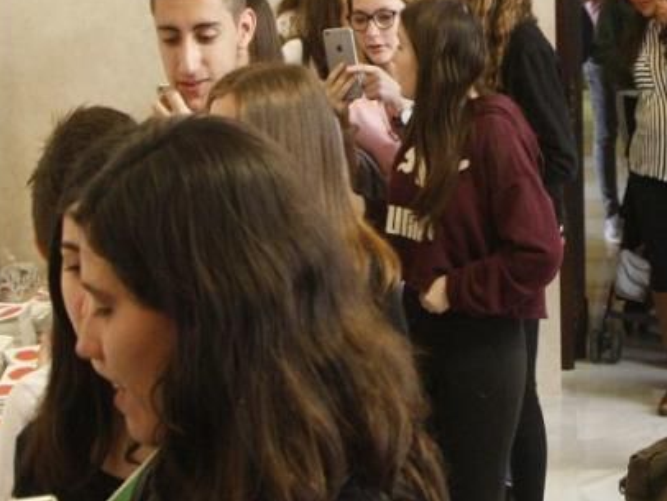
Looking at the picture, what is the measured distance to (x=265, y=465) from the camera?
2.21 m

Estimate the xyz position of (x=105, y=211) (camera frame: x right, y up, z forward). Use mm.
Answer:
(-259, 45, 2327)

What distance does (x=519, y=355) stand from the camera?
5.75 metres

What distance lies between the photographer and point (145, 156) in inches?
92.6

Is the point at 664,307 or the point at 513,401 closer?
the point at 513,401

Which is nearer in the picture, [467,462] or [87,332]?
[87,332]

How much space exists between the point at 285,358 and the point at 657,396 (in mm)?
7097

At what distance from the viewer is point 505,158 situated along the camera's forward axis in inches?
219

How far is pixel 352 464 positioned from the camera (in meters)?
2.30

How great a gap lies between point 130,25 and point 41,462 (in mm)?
6388

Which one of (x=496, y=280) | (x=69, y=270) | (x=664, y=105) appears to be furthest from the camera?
(x=664, y=105)

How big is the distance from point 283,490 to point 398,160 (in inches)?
142

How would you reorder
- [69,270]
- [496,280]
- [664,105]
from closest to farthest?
[69,270] < [496,280] < [664,105]

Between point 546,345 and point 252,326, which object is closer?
point 252,326

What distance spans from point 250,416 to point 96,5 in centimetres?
724

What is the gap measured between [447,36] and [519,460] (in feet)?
5.36

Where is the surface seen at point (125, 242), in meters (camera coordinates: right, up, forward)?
(-0.23, 0.01, 2.29)

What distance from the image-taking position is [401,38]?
5.64 m

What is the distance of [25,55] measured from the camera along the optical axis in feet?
30.4

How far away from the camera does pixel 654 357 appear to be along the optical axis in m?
10.0

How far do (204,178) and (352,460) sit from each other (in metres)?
0.36

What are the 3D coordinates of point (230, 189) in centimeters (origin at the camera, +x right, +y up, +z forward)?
(-12, 7, 230)

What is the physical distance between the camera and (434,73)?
5529 mm
